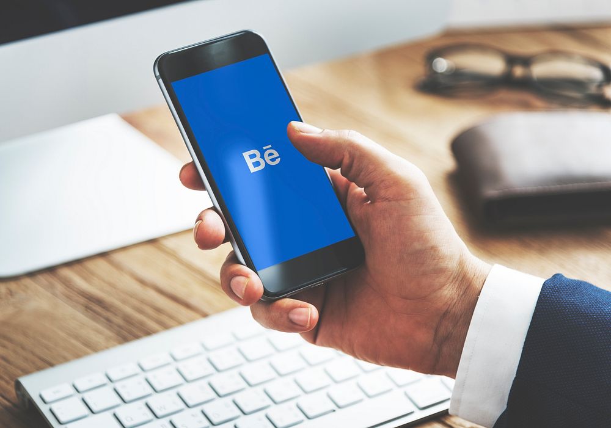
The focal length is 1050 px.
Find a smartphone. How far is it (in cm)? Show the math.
Location: (256, 162)
Opposite edges: (196, 43), (319, 283)
Span in pixels = sqrt((319 - 196)^2 + (283 - 43)^2) = 270 px
Physical span: about 13.2 cm
Distance from the camera = focal length * physical span / span in pixels = 1050 * 13.2 / 270 = 51.3 cm
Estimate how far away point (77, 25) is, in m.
0.537
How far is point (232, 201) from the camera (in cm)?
50.6
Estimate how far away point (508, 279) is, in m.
0.516
